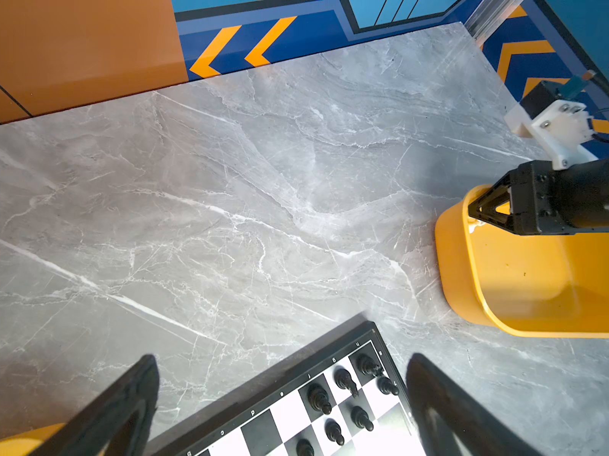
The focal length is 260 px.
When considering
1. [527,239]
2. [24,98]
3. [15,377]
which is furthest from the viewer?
[527,239]

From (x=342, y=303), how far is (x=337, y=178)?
15.8cm

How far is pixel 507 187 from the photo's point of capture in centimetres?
30.2

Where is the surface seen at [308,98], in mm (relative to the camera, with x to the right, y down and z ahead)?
(4, -185, 389)

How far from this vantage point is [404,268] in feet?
1.157

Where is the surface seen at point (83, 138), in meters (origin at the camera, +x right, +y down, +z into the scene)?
(-0.272, -0.103, 0.292)

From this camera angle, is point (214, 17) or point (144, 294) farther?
point (214, 17)

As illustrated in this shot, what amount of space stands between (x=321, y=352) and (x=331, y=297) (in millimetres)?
59

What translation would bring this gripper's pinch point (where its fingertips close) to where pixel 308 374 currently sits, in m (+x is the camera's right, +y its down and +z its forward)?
(0.011, 0.095, 0.178)

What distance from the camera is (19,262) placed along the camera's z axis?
0.245 m

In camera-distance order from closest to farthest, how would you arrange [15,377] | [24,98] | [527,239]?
[15,377], [24,98], [527,239]

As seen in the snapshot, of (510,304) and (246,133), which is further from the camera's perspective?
(510,304)

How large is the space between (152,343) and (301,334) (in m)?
0.159

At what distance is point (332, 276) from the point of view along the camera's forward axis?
1.067 feet

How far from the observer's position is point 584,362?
382 millimetres

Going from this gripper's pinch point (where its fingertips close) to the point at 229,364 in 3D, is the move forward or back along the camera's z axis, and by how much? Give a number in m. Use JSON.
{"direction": "forward", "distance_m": 0.177}

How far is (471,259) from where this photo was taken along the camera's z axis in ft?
0.982

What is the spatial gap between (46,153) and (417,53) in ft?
1.911

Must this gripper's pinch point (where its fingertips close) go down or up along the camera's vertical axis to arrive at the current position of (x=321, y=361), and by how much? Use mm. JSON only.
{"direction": "down", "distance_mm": 85}

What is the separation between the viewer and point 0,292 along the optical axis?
23.5cm

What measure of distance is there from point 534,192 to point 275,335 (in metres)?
0.291

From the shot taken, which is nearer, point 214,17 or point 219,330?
point 219,330

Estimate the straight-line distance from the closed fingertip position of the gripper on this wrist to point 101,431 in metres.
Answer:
0.054

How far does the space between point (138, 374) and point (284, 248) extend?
24.2 centimetres

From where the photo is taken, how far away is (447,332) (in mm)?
344

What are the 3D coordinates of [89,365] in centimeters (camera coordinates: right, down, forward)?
(-21.4, 12.8, 23.9)

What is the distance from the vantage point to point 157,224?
0.946ft
